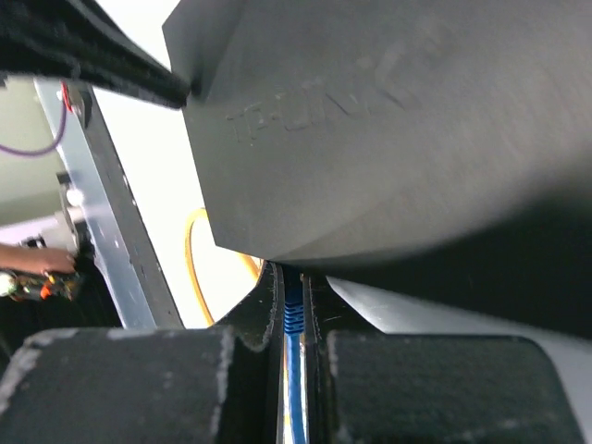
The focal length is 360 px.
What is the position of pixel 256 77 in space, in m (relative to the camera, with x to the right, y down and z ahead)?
(-0.015, -0.049, 0.120)

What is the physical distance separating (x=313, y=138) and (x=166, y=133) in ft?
0.602

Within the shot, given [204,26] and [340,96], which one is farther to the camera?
[204,26]

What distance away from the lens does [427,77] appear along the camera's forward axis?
7.9cm

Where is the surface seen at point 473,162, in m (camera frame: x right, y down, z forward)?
(0.038, -0.014, 0.079)

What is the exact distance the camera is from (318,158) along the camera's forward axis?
0.109 m

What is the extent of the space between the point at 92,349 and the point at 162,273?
0.380 metres

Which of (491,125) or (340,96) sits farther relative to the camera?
(340,96)

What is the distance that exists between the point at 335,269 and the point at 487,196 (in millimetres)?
53

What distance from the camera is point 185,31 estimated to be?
149 mm

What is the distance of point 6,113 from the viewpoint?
1.362 m

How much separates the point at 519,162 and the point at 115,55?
4.99 inches

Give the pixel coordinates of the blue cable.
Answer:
[294,398]

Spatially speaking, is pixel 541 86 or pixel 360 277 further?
pixel 360 277

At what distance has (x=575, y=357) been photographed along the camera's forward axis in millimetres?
79

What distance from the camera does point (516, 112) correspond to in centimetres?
7.1

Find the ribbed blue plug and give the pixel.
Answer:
(292, 319)

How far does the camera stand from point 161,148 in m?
0.274

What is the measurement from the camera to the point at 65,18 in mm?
105
